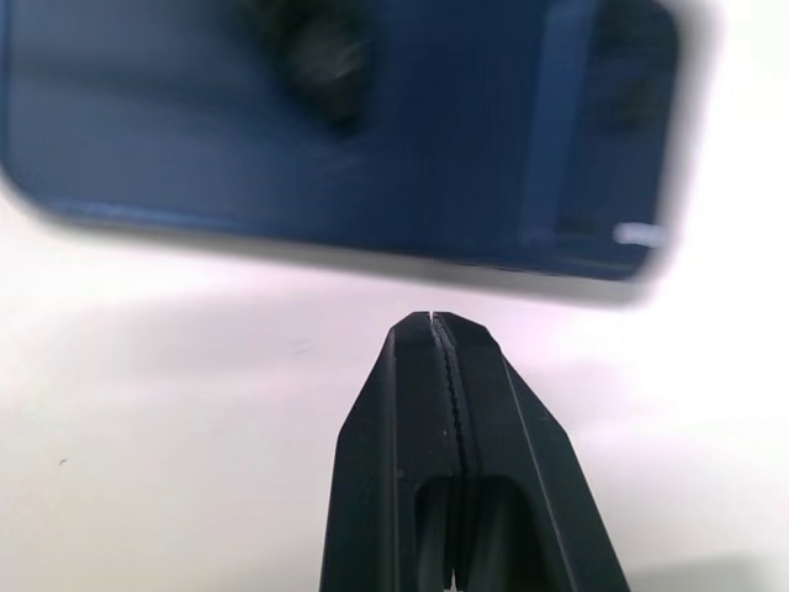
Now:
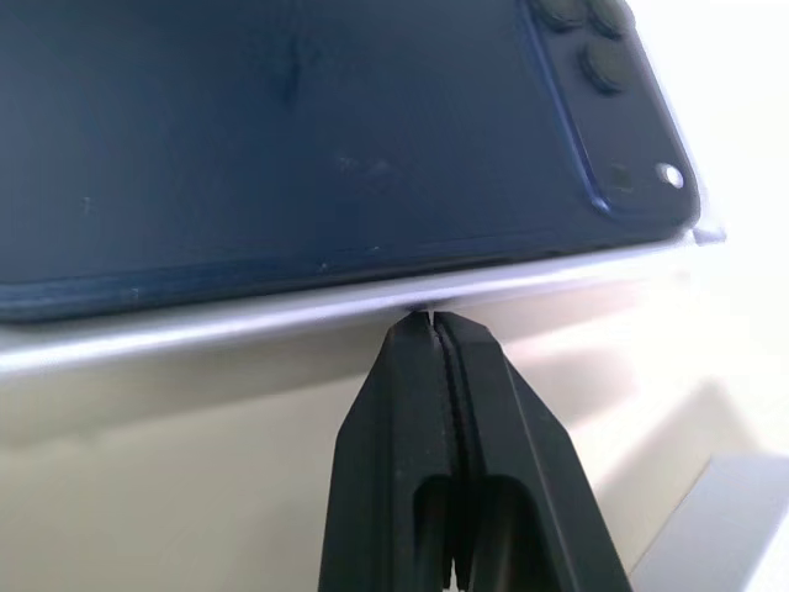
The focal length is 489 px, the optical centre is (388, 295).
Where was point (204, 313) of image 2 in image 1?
moved
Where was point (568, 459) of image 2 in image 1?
on the gripper
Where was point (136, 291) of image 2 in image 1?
moved
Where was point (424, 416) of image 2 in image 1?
on the gripper
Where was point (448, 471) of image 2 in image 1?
on the gripper
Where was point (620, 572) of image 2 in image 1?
on the gripper
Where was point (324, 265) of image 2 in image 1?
moved
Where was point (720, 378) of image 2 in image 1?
out of view
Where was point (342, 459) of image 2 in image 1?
on the gripper
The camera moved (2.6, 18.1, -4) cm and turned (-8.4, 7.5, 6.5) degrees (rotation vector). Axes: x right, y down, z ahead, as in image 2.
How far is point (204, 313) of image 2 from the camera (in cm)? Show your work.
Same point in image 1: it moved, so can't triangulate
Estimated depth ~ 7.6 cm
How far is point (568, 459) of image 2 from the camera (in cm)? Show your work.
Same point in image 1: it moves with the camera, so can't triangulate
Estimated depth ~ 6.2 cm
